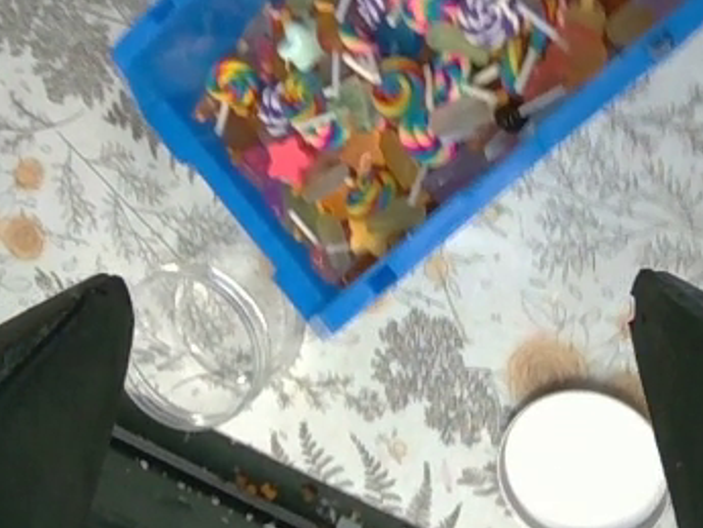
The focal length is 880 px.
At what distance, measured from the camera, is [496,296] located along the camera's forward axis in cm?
45.1

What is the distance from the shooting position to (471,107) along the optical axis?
363 mm

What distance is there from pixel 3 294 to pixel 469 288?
0.29 m

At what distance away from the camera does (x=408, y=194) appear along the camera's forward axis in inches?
15.55

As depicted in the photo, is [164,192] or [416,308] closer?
[416,308]

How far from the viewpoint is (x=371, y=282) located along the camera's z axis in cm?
35.1

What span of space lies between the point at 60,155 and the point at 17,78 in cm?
5.3

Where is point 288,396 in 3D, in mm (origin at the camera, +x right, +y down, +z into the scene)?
(-35, 73, 504)

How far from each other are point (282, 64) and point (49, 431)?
1.027ft

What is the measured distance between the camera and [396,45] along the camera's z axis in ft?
1.24

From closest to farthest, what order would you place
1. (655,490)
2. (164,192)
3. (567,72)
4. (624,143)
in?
(567,72) → (624,143) → (655,490) → (164,192)

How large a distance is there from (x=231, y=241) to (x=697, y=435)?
393 millimetres

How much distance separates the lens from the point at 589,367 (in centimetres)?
44.3

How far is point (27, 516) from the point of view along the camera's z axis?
0.11 m

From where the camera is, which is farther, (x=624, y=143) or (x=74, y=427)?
(x=624, y=143)

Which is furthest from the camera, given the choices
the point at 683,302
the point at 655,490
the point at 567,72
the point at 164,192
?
the point at 164,192

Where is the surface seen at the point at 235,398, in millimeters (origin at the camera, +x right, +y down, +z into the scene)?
(-66, 75, 513)

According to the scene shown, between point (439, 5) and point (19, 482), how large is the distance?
0.923 ft

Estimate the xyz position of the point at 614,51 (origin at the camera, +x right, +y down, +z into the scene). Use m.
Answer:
(0.103, -0.083, 0.335)

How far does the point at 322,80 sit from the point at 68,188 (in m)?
0.20

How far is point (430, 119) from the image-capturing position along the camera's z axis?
371mm

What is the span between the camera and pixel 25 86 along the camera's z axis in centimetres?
51.8

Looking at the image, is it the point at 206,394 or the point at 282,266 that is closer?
the point at 282,266
